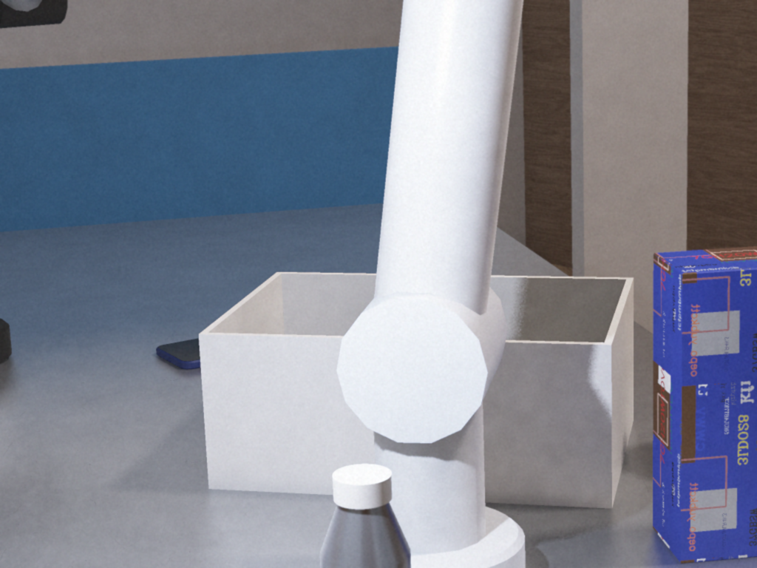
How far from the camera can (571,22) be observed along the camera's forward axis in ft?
11.816

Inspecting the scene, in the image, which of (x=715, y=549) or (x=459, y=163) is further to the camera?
(x=715, y=549)

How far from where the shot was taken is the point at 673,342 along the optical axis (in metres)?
1.016

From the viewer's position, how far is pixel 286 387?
1.166 metres

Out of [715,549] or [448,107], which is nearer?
[448,107]

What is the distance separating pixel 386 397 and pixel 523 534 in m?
0.141

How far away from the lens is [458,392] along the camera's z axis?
0.933m

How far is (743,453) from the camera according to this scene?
102.1cm

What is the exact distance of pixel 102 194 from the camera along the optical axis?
2222mm

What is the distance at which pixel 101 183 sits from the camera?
221.9cm

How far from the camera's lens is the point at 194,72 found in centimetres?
221.1

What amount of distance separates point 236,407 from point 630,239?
8.474 ft

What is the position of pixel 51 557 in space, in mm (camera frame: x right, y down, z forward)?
(-221, 185, 1084)

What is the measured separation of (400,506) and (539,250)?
4.724 meters

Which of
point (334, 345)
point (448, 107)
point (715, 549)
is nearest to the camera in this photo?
point (448, 107)

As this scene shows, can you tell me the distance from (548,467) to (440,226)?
27.7 centimetres

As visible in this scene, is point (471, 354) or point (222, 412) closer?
point (471, 354)

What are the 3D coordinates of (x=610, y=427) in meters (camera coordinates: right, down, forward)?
(0.162, 0.100, 1.117)

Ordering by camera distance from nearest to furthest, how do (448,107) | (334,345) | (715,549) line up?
(448,107), (715,549), (334,345)

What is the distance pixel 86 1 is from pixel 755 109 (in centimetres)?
199.6

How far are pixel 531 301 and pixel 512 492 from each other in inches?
8.48

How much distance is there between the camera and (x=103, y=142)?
220.6cm

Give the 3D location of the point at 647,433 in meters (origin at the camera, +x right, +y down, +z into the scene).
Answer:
(0.216, 0.120, 1.285)
